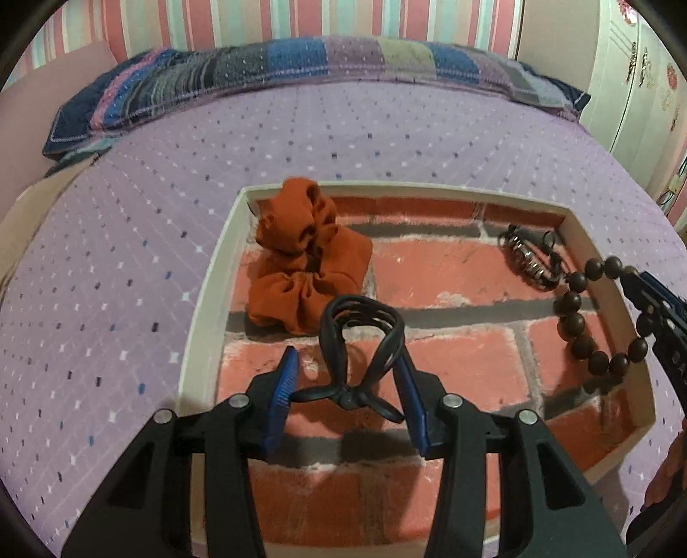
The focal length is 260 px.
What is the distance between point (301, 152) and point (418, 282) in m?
0.22

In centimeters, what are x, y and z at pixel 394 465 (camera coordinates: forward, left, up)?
(11.2, -2.7, -9.6)

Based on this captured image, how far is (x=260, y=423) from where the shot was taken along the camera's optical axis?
0.216ft

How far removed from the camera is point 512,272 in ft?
0.61

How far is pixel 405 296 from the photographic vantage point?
0.17 m

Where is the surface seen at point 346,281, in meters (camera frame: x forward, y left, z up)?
(0.144, -0.001, 0.000)

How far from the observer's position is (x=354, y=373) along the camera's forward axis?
0.14m

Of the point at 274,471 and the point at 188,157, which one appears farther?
the point at 188,157

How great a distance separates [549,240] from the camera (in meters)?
0.21

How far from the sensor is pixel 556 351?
144mm

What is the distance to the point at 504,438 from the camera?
57mm

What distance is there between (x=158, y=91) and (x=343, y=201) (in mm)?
805

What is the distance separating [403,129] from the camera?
1.119ft

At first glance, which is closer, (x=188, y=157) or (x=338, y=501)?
(x=338, y=501)

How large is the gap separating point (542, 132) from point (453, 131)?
1.215 ft

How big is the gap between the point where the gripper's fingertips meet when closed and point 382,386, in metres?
0.03

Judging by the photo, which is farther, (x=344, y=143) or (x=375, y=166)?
(x=344, y=143)

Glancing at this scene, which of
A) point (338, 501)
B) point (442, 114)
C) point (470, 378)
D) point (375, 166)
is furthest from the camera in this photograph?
point (442, 114)

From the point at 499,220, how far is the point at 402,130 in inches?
8.37

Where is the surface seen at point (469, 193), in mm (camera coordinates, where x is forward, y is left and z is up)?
(201, -108, 76)

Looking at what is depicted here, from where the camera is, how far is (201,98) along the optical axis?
1.719 ft

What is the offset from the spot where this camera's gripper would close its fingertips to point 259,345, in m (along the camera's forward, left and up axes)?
(0.022, 0.051, -0.004)

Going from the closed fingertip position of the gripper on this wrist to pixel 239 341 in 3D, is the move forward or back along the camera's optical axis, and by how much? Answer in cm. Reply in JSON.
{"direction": "forward", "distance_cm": 2.3}

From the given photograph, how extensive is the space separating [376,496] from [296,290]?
0.393 ft

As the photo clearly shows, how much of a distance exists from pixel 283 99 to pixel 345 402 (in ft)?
1.94

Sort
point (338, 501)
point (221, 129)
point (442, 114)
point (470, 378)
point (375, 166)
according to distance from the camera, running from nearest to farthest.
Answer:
point (338, 501) → point (470, 378) → point (375, 166) → point (221, 129) → point (442, 114)

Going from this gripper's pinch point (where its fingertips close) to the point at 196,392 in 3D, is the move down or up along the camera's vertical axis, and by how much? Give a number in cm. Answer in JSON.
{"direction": "down", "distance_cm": 2.3}
